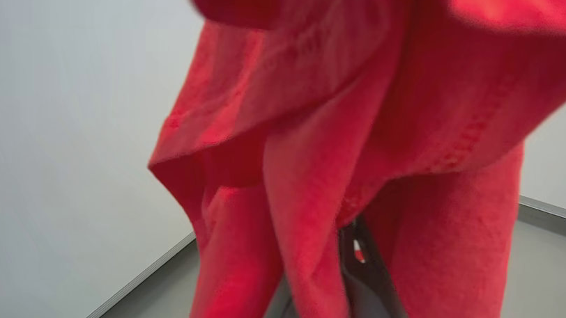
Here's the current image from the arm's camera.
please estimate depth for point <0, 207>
approx. 44.5 centimeters
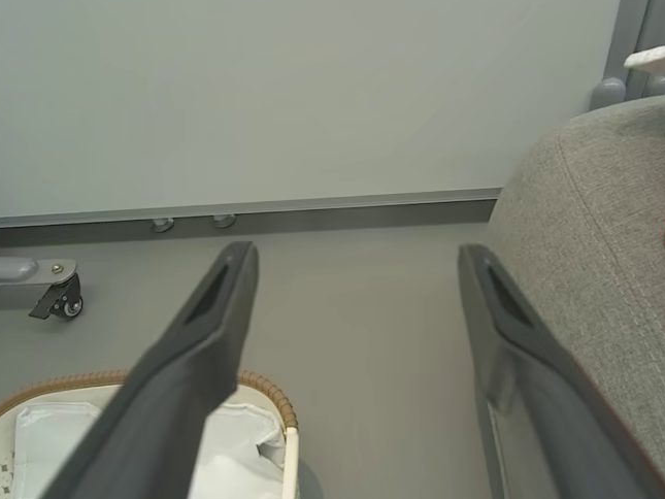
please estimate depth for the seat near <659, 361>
approx. 22.6 centimeters
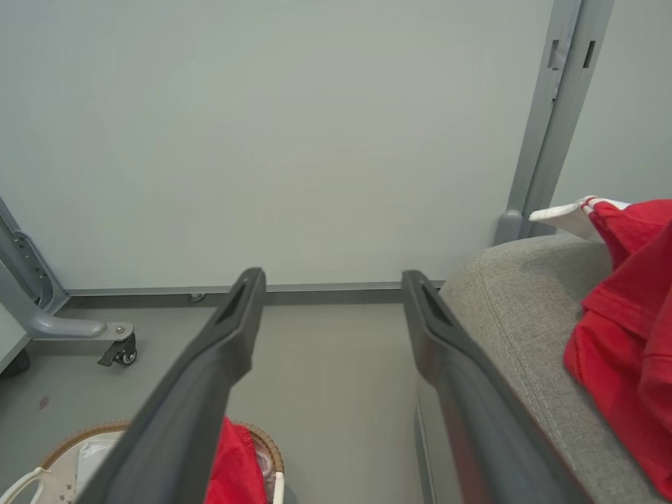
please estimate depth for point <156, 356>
approx. 68.8 centimeters
